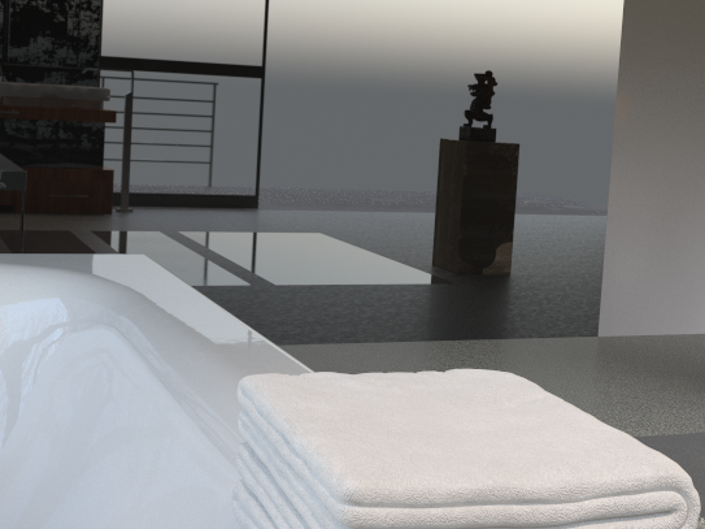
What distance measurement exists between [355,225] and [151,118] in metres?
0.84

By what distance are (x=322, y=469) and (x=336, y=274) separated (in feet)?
10.9

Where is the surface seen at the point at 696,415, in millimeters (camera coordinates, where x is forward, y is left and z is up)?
(3545, -1037, -451)

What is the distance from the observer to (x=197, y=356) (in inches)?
68.2

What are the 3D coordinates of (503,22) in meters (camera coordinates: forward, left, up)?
(4.27, -0.56, 0.90)

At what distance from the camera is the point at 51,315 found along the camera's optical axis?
2291mm

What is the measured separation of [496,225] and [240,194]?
1.02m

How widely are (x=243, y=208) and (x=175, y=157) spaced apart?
0.30 metres

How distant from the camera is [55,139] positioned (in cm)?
371

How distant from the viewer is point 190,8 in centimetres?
381

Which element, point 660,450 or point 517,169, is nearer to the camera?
point 660,450

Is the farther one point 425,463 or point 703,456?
point 703,456

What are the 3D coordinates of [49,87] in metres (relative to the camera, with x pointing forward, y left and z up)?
(3.68, 0.98, 0.57)

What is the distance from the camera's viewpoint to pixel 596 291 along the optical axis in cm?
462

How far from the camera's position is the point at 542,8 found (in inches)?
170

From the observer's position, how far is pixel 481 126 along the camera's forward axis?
4.30 m

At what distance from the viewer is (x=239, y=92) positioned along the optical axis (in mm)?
3925

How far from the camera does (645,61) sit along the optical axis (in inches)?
179

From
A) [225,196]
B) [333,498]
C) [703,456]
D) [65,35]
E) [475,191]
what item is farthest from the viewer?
[475,191]

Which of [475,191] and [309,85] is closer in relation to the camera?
[309,85]

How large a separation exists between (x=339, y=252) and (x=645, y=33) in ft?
5.00

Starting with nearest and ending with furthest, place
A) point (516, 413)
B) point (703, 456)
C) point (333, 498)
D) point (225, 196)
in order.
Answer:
point (333, 498), point (516, 413), point (703, 456), point (225, 196)

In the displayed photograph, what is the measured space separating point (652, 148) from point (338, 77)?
1.38 metres
